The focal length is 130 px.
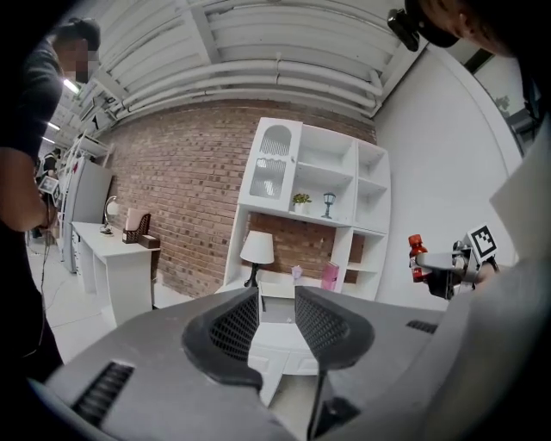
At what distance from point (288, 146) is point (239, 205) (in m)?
0.48

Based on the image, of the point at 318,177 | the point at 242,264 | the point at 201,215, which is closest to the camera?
the point at 318,177

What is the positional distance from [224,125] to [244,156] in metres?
0.48

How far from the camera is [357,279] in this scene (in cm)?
89.5

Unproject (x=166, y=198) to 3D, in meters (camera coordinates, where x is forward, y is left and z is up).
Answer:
(1.073, 1.087, 0.215)

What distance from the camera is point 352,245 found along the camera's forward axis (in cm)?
95.1

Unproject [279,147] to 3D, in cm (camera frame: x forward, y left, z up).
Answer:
(76.6, -2.8, 46.2)

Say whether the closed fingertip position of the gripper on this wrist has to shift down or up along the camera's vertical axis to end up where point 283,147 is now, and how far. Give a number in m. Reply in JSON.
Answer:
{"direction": "up", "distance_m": 0.515}

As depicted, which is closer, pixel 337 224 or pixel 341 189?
pixel 337 224

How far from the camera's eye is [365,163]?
38.41 inches

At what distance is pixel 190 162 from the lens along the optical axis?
3.600 feet

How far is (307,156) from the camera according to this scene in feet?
3.32

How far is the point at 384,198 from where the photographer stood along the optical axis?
0.77 meters

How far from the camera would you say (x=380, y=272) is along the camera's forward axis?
692mm

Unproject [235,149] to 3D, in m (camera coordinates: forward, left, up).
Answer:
(1.103, 0.370, 0.662)

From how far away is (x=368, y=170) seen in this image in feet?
3.22

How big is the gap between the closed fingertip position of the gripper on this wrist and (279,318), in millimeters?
528

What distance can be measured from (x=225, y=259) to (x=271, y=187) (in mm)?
718

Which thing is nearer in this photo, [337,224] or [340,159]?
[337,224]

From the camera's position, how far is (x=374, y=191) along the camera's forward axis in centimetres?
85.1

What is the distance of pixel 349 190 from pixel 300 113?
1.03 m

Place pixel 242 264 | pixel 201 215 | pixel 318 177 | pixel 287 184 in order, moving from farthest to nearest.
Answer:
pixel 201 215 > pixel 242 264 > pixel 318 177 > pixel 287 184

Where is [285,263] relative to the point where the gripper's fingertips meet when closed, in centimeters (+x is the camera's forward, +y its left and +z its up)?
(90.6, -7.6, -30.3)

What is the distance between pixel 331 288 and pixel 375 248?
426mm

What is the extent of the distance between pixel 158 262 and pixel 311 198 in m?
1.58

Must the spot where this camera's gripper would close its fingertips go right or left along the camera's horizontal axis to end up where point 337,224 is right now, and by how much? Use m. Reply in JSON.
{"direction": "right", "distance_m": 0.387}

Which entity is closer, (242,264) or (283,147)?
(283,147)
